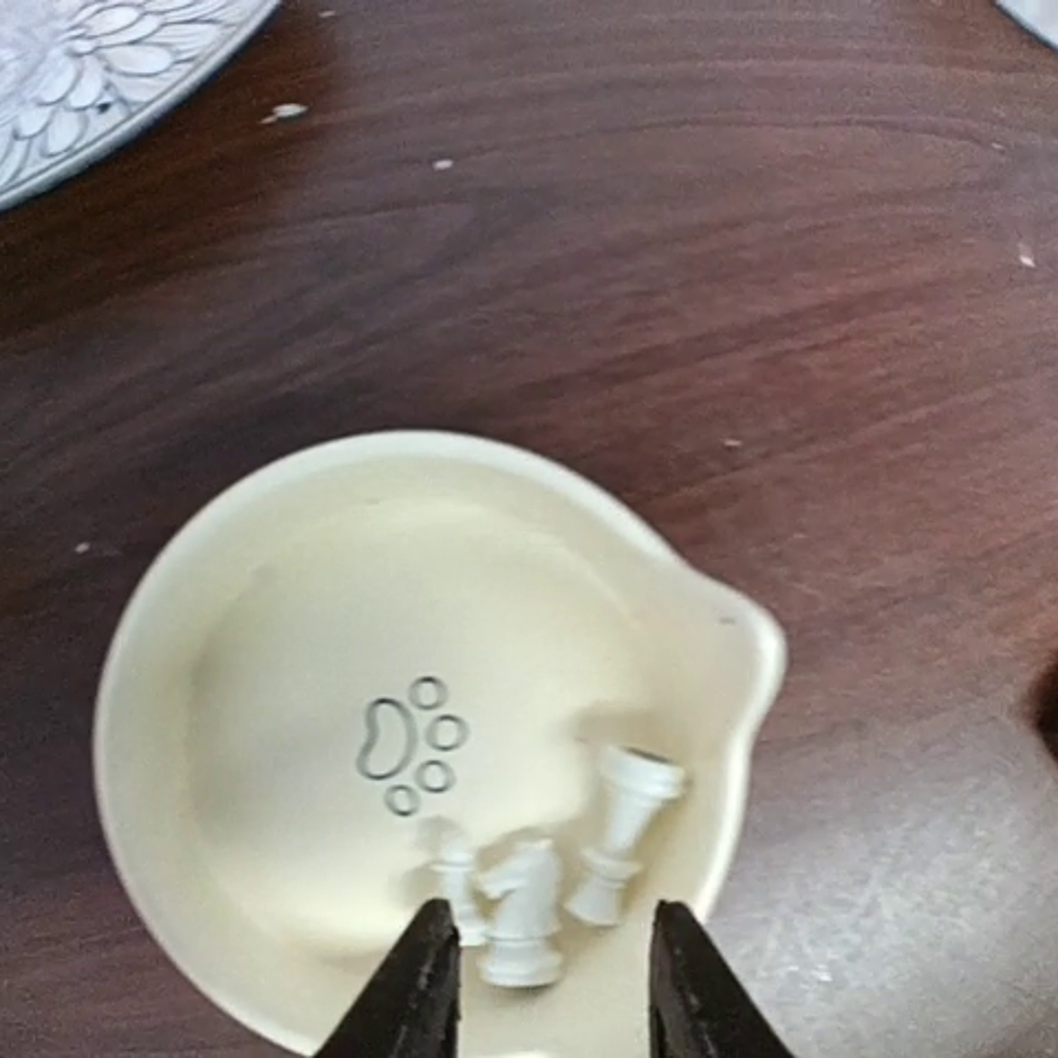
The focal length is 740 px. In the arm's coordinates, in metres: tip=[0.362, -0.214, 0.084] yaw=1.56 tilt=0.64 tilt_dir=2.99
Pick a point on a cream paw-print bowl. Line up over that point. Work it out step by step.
Cream paw-print bowl: pixel (404, 633)
Spot straight below the gripper: (528, 851)
Offset right in the image ≈ -0.028 m
Offset up in the image ≈ 0.047 m
Image right, in the arm's axes = (cos(yaw), sin(yaw)) = (cos(1.56), sin(1.56)) = (0.011, 1.000)
Image up, in the arm's axes = (-sin(yaw), cos(yaw)) = (-1.000, 0.011)
Move = offset right × image right + offset up × image up = -0.028 × (0.011, 1.000) + 0.047 × (-1.000, 0.011) = (-0.047, -0.027) m
Target = tip + move = (0.362, -0.214) + (-0.047, -0.027) = (0.315, -0.241) m
Distance to move = √((-0.047)² + (-0.027)²) = 0.054 m
Already lined up (within 0.02 m)? 0.054 ≥ 0.02, so no
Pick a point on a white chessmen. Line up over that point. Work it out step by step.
White chessmen: pixel (644, 781)
Spot straight below the gripper: (528, 851)
Offset right in the image ≈ 0.023 m
Offset up in the image ≈ 0.016 m
Image right, in the arm's axes = (cos(yaw), sin(yaw)) = (cos(1.56), sin(1.56)) = (0.011, 1.000)
Image up, in the arm's axes = (-sin(yaw), cos(yaw)) = (-1.000, 0.011)
Move = offset right × image right + offset up × image up = 0.023 × (0.011, 1.000) + 0.016 × (-1.000, 0.011) = (-0.016, 0.023) m
Target = tip + move = (0.362, -0.214) + (-0.016, 0.023) = (0.346, -0.191) m
Distance to move = √((-0.016)² + 0.023²) = 0.028 m
Already lined up (within 0.02 m)? 0.028 ≥ 0.02, so no
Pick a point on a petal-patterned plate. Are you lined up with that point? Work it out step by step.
Petal-patterned plate: pixel (135, 56)
Spot straight below the gripper: (528, 851)
Offset right in the image ≈ -0.133 m
Offset up in the image ≈ 0.227 m
Image right, in the arm's axes = (cos(yaw), sin(yaw)) = (cos(1.56), sin(1.56)) = (0.011, 1.000)
Image up, in the arm's axes = (-sin(yaw), cos(yaw)) = (-1.000, 0.011)
Move = offset right × image right + offset up × image up = -0.133 × (0.011, 1.000) + 0.227 × (-1.000, 0.011) = (-0.228, -0.131) m
Target = tip + move = (0.362, -0.214) + (-0.228, -0.131) = (0.134, -0.345) m
Distance to move = √((-0.228)² + (-0.131)²) = 0.263 m
Lined up (within 0.02 m)? 0.263 ≥ 0.02, so no
